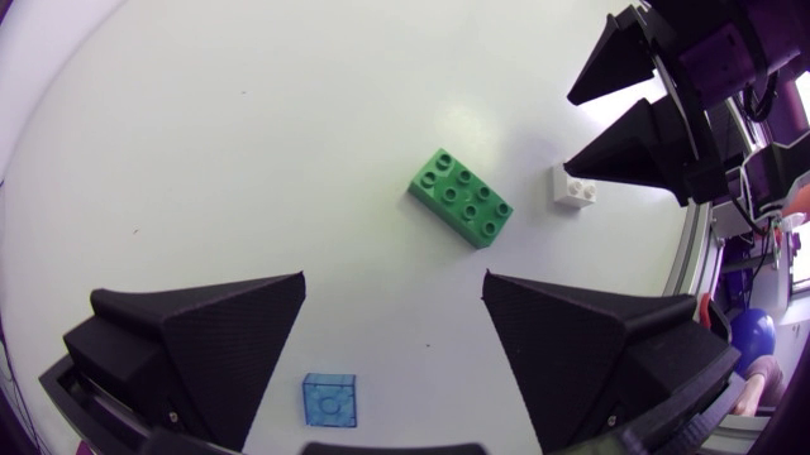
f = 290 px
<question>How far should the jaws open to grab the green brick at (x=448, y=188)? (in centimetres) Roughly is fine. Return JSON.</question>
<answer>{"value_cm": 3}</answer>
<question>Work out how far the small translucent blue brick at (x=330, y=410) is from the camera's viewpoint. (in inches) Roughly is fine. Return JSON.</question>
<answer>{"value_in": 5}</answer>
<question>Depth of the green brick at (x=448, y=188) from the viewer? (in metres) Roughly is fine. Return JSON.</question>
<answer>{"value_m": 0.17}</answer>
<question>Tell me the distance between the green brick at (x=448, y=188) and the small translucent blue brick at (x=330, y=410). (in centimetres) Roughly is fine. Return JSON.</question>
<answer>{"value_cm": 15}</answer>
